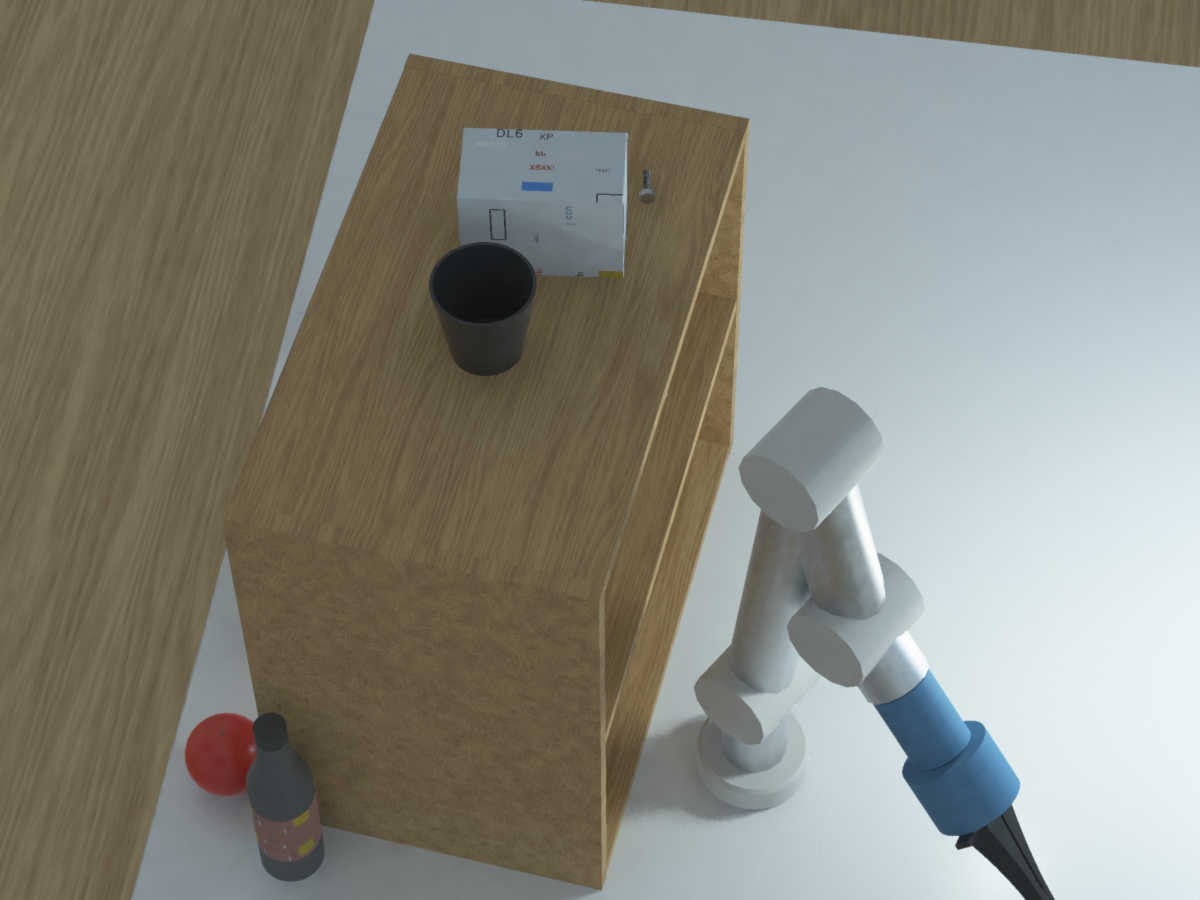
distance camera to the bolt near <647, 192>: 2.67 m.
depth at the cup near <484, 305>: 2.59 m.
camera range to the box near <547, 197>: 2.55 m.
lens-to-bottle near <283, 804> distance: 2.73 m.
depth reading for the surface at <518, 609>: 2.48 m.
